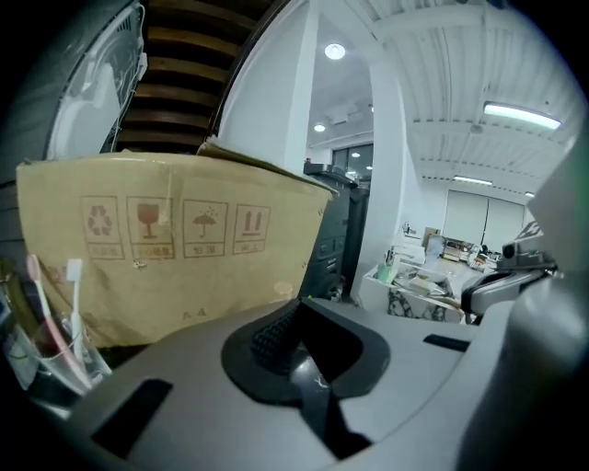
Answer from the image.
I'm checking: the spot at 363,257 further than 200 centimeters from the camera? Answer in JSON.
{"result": false}
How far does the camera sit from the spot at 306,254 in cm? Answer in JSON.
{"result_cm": 30.1}
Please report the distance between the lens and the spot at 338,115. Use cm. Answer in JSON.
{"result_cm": 455.3}
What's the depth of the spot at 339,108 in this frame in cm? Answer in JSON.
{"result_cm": 409.3}
